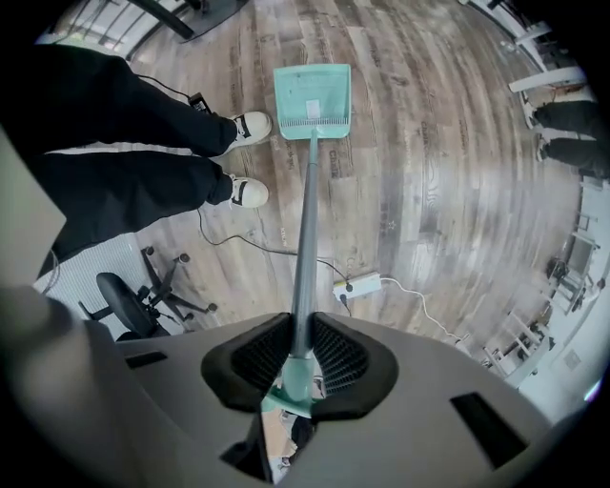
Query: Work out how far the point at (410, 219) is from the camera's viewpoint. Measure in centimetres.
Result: About 53.1 centimetres from the camera.
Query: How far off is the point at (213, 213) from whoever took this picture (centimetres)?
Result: It's 62.3 centimetres away.
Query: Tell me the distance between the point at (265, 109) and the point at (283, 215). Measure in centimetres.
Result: Approximately 44.3 centimetres.
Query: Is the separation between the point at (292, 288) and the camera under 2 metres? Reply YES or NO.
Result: YES
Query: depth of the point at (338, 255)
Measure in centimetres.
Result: About 62.8 centimetres.
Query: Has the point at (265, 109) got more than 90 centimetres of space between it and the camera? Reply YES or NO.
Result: NO
